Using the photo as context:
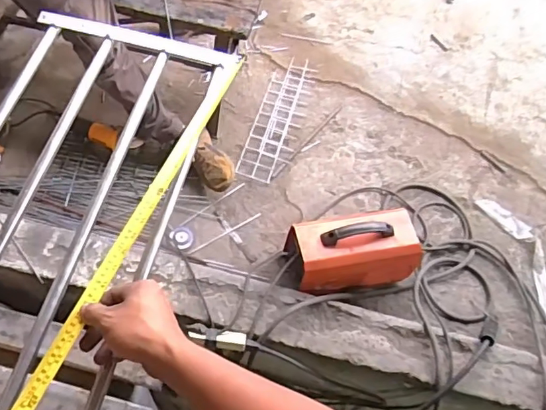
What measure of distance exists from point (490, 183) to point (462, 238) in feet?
0.883

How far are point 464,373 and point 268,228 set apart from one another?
630 millimetres

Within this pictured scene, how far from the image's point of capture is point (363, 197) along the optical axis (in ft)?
5.277

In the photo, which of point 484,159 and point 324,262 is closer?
point 324,262

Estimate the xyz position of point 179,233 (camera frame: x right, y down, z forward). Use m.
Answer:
(-0.270, 0.081, 1.417)

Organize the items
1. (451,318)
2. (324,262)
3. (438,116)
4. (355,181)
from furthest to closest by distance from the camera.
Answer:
1. (438,116)
2. (355,181)
3. (451,318)
4. (324,262)

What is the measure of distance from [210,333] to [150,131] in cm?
63.3

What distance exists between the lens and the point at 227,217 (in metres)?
1.503

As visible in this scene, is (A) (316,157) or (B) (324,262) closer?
(B) (324,262)

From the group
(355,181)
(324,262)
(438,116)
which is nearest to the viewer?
(324,262)

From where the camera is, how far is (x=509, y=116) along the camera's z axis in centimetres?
190.6

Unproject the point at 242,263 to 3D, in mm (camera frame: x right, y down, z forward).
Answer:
(-88, 165, 1416)

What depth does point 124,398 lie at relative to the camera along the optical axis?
0.687 metres

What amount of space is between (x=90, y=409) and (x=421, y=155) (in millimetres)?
1436

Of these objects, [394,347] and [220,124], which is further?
[220,124]

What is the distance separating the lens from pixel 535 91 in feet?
6.474

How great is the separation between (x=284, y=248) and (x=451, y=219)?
539mm

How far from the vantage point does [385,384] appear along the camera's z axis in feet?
4.280

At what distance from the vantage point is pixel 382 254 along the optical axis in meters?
1.296

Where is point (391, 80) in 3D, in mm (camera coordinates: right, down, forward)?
(429, -456, 1897)

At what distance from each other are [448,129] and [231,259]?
0.940 meters

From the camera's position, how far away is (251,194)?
5.113 ft

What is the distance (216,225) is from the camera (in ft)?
4.845
